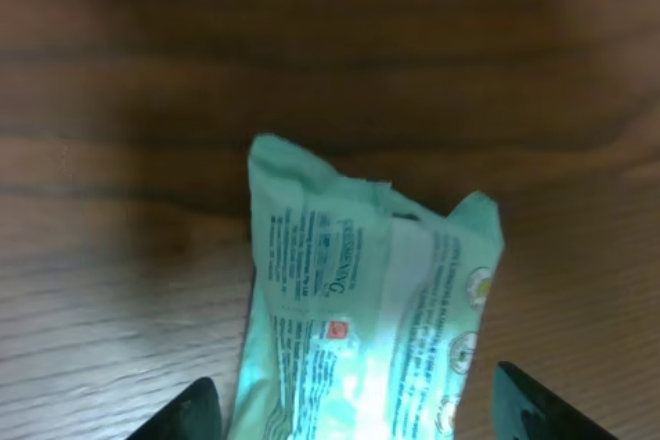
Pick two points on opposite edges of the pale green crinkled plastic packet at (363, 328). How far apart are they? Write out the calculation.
Actual size: about 6.6 cm
Edge pixels: (250, 317), (475, 339)
Size in the image = sqrt((475 - 250)^2 + (339 - 317)^2) = 226 px
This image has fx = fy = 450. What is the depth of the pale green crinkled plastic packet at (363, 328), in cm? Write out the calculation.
Distance = focal length * actual size / size in the image = 450 * 6.6 / 226 = 13.1 cm
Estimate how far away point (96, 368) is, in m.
0.13
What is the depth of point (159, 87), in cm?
12.5
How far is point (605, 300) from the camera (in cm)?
18.8
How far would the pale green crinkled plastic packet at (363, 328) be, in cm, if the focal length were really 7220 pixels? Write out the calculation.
Distance = focal length * actual size / size in the image = 7220 * 6.6 / 226 = 210.8 cm
